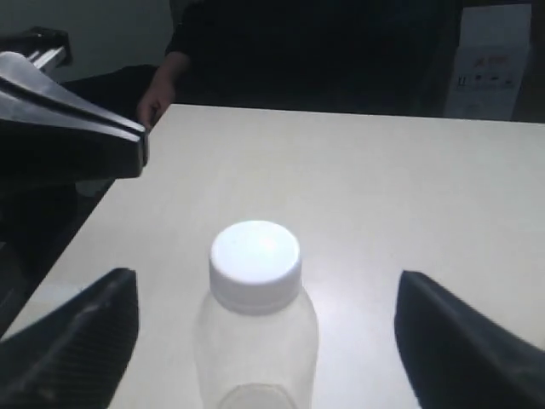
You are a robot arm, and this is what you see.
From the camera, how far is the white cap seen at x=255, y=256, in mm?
171 millimetres

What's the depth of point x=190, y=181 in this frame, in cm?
48.8 centimetres

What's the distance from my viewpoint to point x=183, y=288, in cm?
35.5 centimetres

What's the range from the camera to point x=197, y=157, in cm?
53.5 centimetres

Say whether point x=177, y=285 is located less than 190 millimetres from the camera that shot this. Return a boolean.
False

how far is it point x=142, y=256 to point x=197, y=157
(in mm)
181 millimetres

